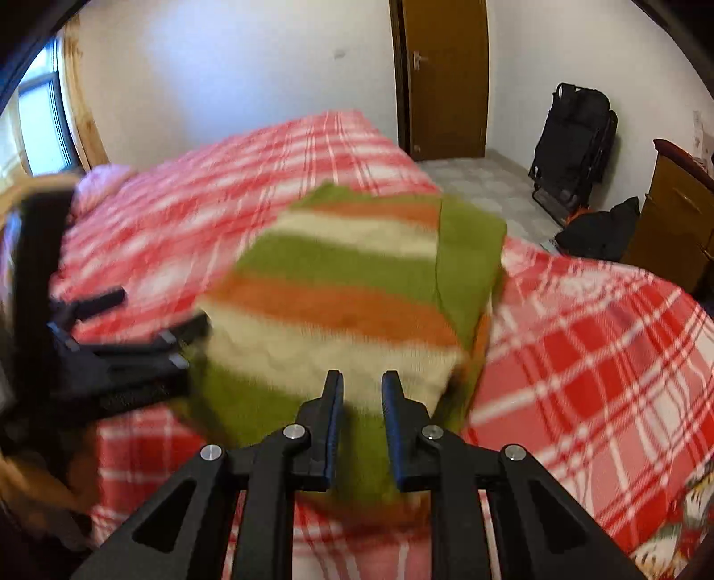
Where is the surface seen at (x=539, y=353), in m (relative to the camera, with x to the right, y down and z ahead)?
(0.138, 0.032, 0.178)

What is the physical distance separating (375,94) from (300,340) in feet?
7.485

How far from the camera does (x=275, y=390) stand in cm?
14.3

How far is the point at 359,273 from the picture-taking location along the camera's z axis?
0.660 ft

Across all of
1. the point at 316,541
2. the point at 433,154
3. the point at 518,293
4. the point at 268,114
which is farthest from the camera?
the point at 433,154

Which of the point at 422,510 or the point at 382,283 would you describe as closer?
the point at 422,510

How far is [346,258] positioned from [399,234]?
5.6cm

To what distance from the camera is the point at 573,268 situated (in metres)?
0.247

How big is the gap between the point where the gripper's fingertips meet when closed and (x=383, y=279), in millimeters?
91

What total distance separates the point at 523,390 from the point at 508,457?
0.393 ft

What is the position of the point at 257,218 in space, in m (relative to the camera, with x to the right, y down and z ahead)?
(-0.145, -0.131, 0.355)

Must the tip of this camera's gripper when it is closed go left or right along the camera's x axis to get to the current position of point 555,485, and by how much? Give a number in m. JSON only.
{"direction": "right", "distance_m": 0.052}

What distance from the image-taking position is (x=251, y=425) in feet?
0.442

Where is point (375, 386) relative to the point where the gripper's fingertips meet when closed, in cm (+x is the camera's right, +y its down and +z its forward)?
(0.7, 0.4, 1.5)

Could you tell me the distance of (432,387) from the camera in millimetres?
138

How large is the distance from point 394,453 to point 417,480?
1.1 cm

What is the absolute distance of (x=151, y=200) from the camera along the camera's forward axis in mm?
554

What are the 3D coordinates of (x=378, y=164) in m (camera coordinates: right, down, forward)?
(0.032, -0.265, 0.449)

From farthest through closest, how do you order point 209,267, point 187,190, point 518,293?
point 187,190, point 209,267, point 518,293

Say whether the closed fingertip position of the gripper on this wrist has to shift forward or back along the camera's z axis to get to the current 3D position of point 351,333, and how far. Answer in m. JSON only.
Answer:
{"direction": "forward", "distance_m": 0.034}

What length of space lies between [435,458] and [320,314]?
0.121 meters

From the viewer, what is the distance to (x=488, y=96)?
1.677m

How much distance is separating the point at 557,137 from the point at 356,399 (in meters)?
1.918

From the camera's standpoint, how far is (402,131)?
191.3 cm

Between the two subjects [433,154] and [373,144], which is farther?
[433,154]

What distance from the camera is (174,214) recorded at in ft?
1.413

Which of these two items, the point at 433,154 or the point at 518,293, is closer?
the point at 518,293
